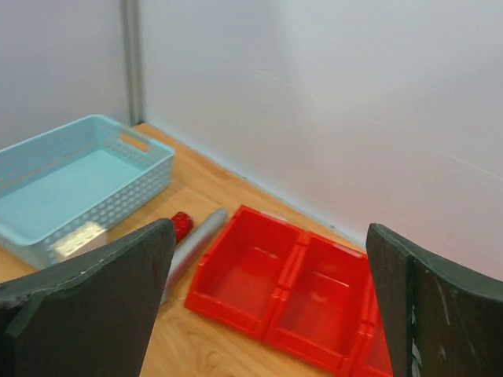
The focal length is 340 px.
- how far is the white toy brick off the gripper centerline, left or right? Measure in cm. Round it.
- 27 cm left
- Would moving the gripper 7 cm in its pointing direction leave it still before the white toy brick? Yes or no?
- Yes
